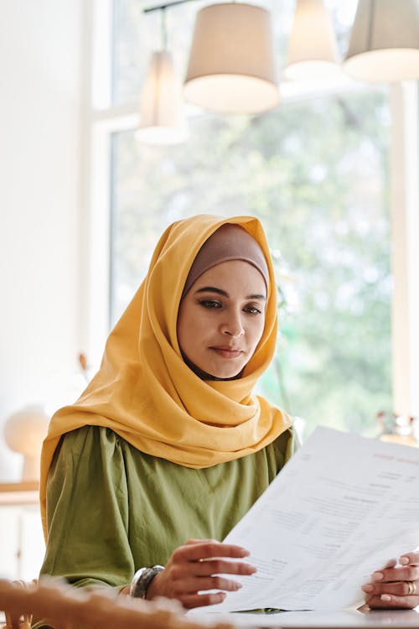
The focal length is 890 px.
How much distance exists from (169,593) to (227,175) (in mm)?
2612

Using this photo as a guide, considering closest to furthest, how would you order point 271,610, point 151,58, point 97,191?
1. point 271,610
2. point 151,58
3. point 97,191

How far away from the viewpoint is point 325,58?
7.75 feet

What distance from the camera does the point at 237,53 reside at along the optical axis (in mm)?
2105

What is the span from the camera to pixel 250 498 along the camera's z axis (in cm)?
165

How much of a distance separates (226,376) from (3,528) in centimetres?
176

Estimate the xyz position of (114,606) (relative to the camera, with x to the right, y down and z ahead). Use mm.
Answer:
(-61, 188, 572)

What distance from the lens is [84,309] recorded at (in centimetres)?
370

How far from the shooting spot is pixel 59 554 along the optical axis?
1.42 meters

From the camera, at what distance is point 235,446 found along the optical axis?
163 cm

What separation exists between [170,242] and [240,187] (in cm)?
185

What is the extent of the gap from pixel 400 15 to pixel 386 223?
120cm

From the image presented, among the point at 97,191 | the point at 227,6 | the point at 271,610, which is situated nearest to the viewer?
the point at 271,610

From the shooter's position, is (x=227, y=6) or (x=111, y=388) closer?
(x=111, y=388)

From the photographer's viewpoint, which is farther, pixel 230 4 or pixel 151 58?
pixel 151 58

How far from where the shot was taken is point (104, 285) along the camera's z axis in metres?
3.78

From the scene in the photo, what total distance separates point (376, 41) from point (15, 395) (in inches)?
74.8

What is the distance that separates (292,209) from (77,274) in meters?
0.95

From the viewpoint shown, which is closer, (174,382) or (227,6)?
(174,382)

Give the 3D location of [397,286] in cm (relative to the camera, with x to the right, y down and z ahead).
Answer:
(63, -9, 296)

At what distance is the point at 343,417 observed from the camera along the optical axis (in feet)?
10.8

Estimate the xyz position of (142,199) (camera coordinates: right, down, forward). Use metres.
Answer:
(-0.28, -0.49, 3.76)

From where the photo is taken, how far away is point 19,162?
134 inches
